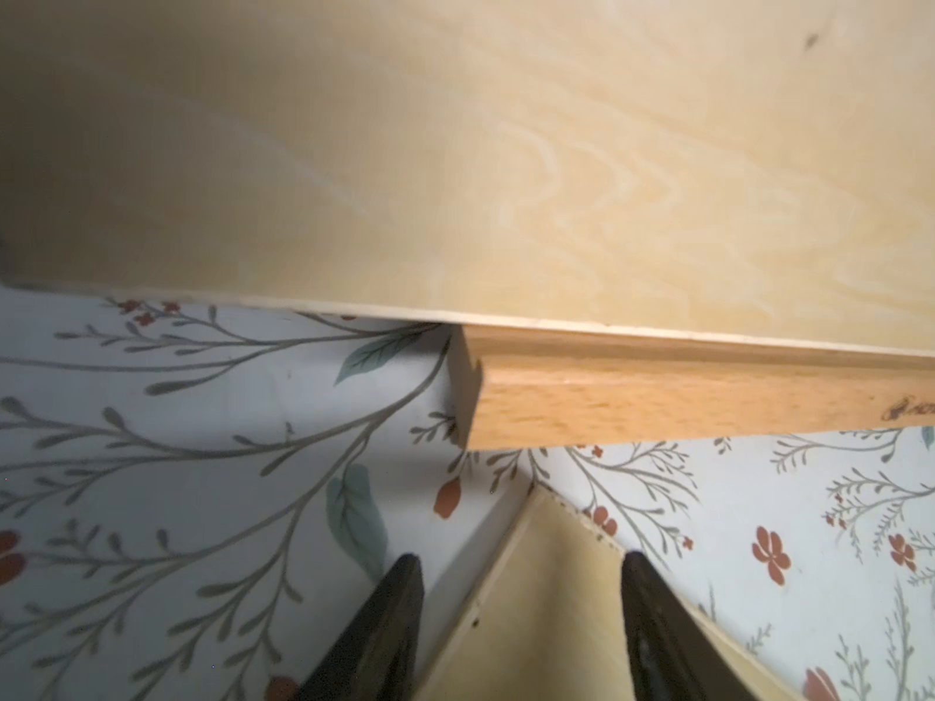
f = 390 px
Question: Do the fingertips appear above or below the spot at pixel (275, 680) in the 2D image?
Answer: above

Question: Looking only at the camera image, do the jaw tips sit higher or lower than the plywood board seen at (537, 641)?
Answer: higher

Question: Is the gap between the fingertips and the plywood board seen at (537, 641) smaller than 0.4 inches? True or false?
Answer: false

